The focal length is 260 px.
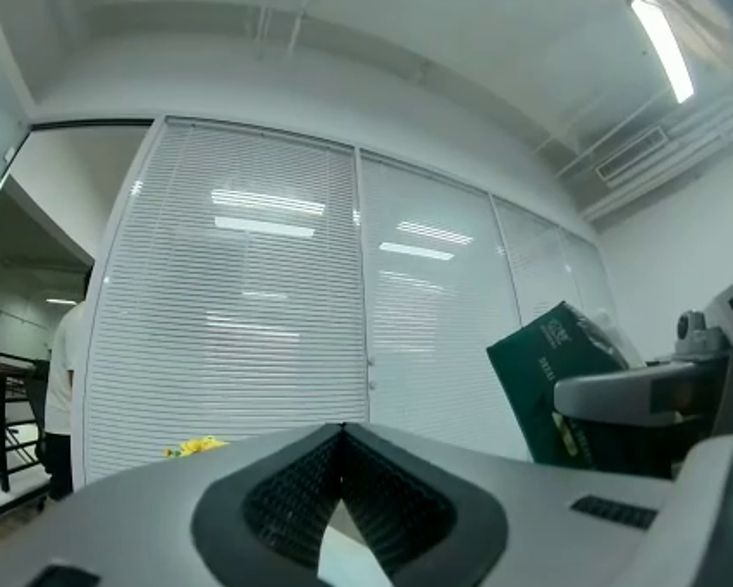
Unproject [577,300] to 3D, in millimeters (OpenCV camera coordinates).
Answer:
(1914, 53, 2033)

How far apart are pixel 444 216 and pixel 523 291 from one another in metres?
0.760

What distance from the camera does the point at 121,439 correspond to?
58.3 cm

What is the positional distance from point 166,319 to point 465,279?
4.809 feet

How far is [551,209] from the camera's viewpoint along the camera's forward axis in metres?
2.367

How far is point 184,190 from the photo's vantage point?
96.1 centimetres

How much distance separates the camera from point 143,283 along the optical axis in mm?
782

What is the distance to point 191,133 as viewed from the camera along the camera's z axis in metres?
1.055

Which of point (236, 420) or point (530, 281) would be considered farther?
point (530, 281)

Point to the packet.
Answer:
(554,369)

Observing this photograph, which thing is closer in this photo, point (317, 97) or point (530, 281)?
point (317, 97)

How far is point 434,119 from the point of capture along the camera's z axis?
1.948 metres

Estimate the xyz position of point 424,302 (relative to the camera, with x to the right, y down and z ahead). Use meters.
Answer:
(0.285, 0.042, 1.270)

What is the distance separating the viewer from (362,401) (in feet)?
3.252

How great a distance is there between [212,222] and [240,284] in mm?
313

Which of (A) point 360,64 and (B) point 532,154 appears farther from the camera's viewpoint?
(B) point 532,154

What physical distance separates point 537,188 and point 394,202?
77.88 inches

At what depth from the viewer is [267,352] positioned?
91.5 centimetres

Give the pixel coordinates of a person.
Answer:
(67,379)
